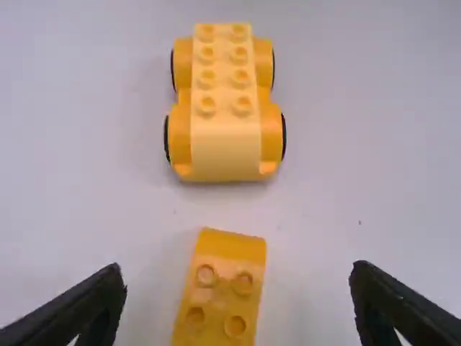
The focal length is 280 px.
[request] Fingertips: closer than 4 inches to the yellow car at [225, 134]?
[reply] Yes
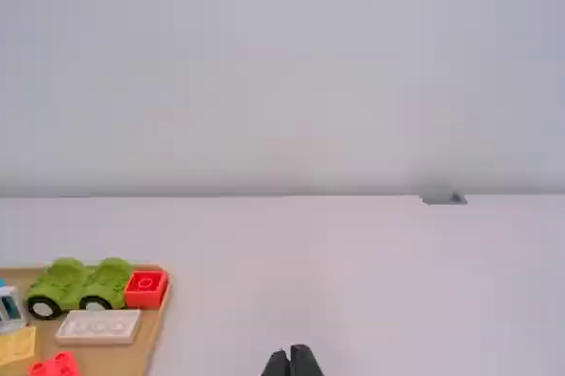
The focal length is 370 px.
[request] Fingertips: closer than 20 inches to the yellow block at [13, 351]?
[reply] Yes
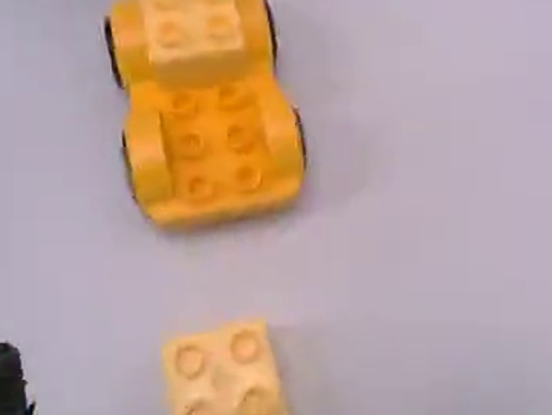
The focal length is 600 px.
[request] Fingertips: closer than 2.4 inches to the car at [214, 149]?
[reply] No
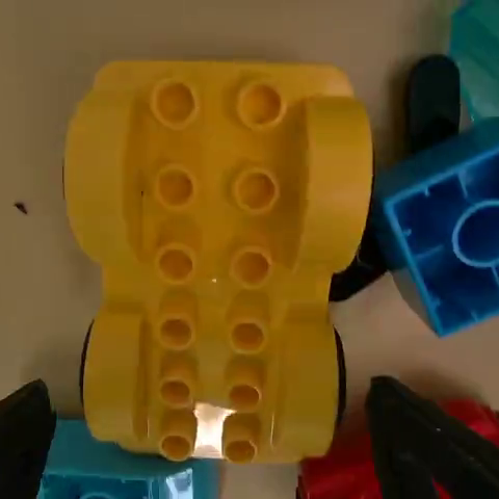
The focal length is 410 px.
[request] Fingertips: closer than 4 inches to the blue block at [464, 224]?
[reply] Yes
